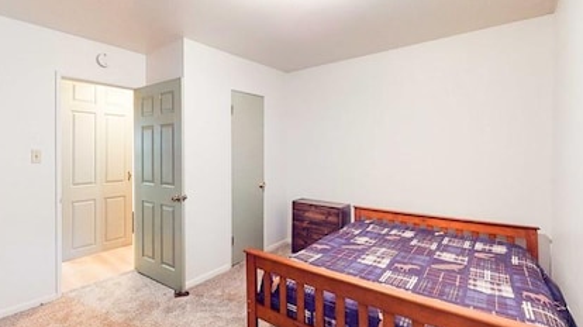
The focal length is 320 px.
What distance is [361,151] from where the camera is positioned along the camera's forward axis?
3745 millimetres

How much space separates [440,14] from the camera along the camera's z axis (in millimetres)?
2660

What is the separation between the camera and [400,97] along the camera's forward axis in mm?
3502

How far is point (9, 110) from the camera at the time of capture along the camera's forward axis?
203 centimetres

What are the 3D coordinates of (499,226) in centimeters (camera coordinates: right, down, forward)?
(165, 51, 307)

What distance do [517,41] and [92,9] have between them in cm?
338

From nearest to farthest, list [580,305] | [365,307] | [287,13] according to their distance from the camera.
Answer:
[365,307], [580,305], [287,13]

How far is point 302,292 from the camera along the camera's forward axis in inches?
72.4

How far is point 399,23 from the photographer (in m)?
2.76

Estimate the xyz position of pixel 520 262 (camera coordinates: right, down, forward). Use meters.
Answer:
(1.47, 0.65, 2.51)

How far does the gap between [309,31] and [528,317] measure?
7.63ft

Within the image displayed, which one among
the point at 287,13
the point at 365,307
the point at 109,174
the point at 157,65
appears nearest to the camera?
the point at 365,307

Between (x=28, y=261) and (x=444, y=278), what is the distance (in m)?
2.97

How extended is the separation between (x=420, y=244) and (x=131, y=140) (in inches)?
136

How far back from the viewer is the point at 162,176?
9.37 feet

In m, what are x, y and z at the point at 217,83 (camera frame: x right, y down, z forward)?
(-0.79, -0.82, 3.12)

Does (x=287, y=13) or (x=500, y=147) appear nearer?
(x=287, y=13)

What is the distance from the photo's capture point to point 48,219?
2.32 metres

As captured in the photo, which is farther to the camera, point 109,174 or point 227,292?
point 109,174

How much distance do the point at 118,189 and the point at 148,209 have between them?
3.79 feet

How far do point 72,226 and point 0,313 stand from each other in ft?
4.44

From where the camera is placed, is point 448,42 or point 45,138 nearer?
point 45,138

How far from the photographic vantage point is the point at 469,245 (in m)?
2.83
